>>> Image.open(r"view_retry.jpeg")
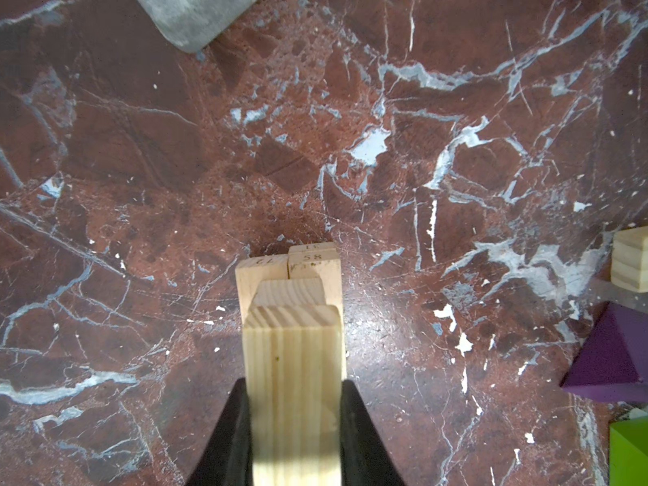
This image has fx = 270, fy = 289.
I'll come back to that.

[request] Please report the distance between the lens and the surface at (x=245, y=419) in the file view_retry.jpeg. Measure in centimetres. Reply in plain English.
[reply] Measured from the camera, the surface at (x=245, y=419) in the file view_retry.jpeg is 7.5 cm away.
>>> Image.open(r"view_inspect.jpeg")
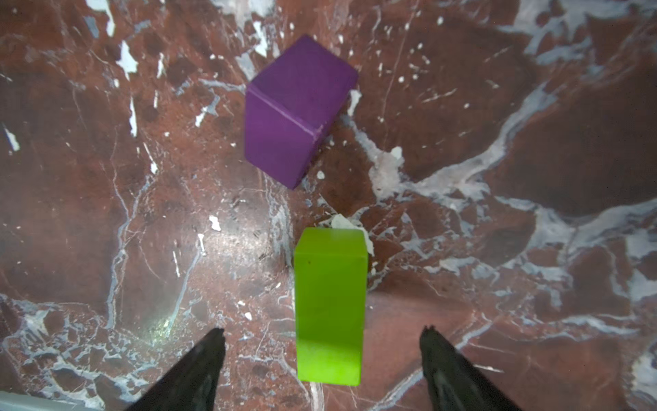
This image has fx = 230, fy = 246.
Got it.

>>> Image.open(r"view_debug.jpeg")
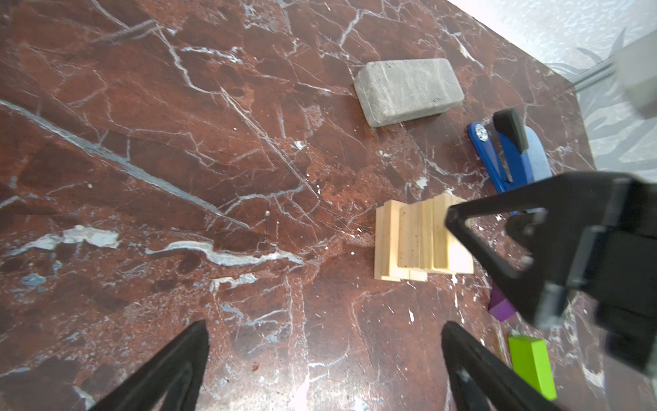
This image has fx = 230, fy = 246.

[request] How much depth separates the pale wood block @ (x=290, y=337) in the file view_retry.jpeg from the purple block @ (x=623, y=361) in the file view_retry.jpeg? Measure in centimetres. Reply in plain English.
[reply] The additional distance from the camera to the purple block @ (x=623, y=361) in the file view_retry.jpeg, beyond the pale wood block @ (x=290, y=337) in the file view_retry.jpeg, is 8.0 cm.
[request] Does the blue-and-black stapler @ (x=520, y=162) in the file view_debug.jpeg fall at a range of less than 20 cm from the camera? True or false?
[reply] false
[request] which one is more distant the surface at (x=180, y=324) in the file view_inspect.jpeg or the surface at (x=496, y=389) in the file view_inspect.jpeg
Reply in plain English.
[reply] Between the surface at (x=180, y=324) in the file view_inspect.jpeg and the surface at (x=496, y=389) in the file view_inspect.jpeg, the more distant from the lens is the surface at (x=180, y=324) in the file view_inspect.jpeg.
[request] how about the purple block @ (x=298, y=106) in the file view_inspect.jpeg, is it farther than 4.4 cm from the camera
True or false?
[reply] true
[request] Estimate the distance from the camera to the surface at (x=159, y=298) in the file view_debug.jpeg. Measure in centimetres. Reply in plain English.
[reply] The surface at (x=159, y=298) in the file view_debug.jpeg lies at roughly 17.7 cm from the camera.
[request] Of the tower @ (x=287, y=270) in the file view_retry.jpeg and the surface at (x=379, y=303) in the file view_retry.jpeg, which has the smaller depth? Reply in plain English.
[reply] Weighing the tower @ (x=287, y=270) in the file view_retry.jpeg against the surface at (x=379, y=303) in the file view_retry.jpeg for camera distance, the nearer is the tower @ (x=287, y=270) in the file view_retry.jpeg.
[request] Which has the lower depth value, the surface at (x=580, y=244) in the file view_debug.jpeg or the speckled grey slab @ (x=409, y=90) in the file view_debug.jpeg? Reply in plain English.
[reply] For the surface at (x=580, y=244) in the file view_debug.jpeg versus the speckled grey slab @ (x=409, y=90) in the file view_debug.jpeg, closer to the camera is the surface at (x=580, y=244) in the file view_debug.jpeg.
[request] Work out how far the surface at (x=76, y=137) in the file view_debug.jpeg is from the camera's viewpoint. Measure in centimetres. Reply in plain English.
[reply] The surface at (x=76, y=137) in the file view_debug.jpeg has a depth from the camera of 17.8 cm.
